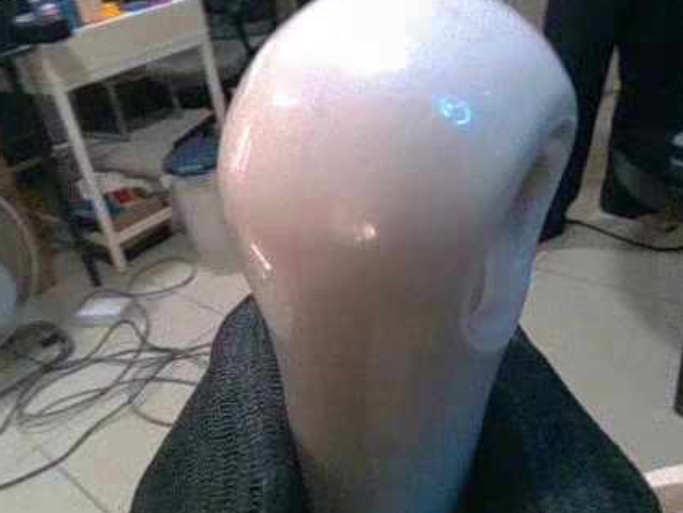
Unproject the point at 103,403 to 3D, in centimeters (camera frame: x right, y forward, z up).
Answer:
(-48.7, 130.7, -30.1)

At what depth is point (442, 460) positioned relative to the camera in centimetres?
6.1

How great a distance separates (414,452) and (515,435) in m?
0.012

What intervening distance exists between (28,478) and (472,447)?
1285 mm

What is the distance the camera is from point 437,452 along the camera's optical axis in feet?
0.196

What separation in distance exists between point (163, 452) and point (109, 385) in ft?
4.539

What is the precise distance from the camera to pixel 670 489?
1.689ft

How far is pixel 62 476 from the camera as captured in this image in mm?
1139

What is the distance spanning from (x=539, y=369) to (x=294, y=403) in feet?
0.094

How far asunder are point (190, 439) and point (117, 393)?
1.367 m

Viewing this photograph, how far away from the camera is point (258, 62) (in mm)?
65

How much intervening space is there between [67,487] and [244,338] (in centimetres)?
121.2

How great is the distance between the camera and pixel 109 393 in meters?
1.330

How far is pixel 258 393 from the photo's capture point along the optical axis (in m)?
0.064

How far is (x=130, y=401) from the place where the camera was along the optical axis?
130.0 cm

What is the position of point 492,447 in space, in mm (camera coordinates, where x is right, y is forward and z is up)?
(15, 67, -20)

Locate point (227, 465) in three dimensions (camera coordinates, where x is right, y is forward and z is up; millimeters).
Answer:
(-10, 58, -19)

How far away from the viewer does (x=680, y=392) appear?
1.077 meters
